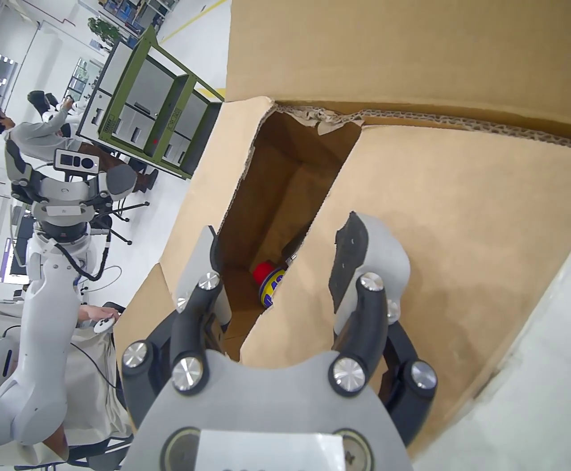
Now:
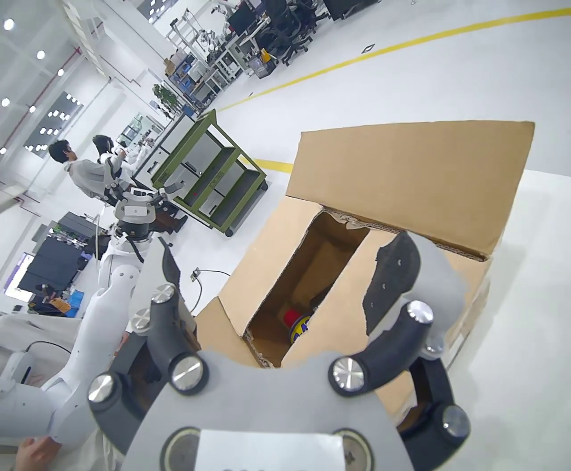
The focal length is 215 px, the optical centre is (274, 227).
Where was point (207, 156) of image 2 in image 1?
[159, 92]
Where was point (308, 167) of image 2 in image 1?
[244, 37]
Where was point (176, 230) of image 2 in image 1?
[149, 187]
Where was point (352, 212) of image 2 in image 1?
[325, 100]
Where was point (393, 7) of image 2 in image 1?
out of view
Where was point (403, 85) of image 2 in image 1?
out of view
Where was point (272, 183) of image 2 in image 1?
hidden
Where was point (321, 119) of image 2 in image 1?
hidden
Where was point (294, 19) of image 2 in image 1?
out of view
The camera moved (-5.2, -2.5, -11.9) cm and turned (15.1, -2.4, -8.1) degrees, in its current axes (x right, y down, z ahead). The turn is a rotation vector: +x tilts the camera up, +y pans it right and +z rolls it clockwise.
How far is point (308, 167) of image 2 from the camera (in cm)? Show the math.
Match in image 1: (244, 37)
Lens distortion: too large to triangulate
Depth by eye ≈ 35.6 cm
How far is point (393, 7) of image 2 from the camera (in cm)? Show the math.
Match in image 1: out of view, so can't triangulate
Depth by eye ≈ 226.3 cm
